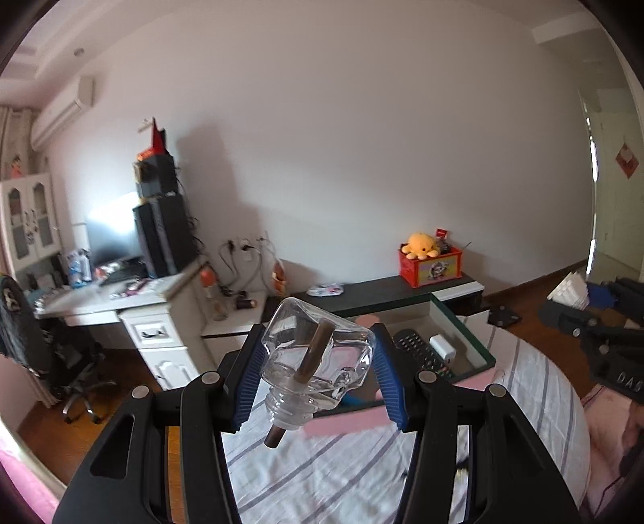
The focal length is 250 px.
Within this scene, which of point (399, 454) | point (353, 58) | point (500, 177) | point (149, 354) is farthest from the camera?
point (500, 177)

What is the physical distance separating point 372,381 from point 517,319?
1612 millimetres

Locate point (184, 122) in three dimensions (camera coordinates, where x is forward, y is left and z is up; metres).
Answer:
(1.097, 0.748, 0.815)

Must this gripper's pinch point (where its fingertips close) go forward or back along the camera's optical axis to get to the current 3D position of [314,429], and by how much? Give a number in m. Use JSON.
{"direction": "forward", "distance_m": 0.134}

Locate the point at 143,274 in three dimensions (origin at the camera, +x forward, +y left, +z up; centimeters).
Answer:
(107.0, 89.9, -4.6)

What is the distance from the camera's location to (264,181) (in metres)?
1.242

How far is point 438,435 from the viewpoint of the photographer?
4.6 cm

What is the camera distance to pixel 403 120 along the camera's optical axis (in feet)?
3.851

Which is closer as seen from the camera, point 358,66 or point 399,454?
point 399,454

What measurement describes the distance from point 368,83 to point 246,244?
1.157 meters

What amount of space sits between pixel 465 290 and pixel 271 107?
1.407 metres

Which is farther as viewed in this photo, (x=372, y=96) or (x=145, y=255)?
(x=372, y=96)

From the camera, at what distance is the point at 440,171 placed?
127.0cm

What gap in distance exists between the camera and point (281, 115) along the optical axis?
1139 mm

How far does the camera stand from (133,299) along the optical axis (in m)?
0.830

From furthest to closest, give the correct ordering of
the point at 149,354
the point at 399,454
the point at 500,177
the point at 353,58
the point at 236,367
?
the point at 500,177 → the point at 353,58 → the point at 149,354 → the point at 399,454 → the point at 236,367

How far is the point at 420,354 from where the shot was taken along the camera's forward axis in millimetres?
343

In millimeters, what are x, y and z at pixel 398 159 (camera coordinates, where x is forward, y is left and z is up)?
(1243, -461, 592)

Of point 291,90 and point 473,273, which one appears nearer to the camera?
point 291,90

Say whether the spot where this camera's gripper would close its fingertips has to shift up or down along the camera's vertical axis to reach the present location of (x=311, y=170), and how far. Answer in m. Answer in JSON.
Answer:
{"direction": "up", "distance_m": 0.533}

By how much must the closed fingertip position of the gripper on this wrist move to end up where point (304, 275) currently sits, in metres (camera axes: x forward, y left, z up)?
(1.283, 0.064, -0.022)

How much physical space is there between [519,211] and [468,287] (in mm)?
916

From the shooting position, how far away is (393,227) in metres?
1.357

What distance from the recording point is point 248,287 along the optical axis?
139.5cm

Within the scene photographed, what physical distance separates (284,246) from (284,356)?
126.7 centimetres

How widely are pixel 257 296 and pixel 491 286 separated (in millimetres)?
1661

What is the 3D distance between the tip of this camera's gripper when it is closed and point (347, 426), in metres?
0.220
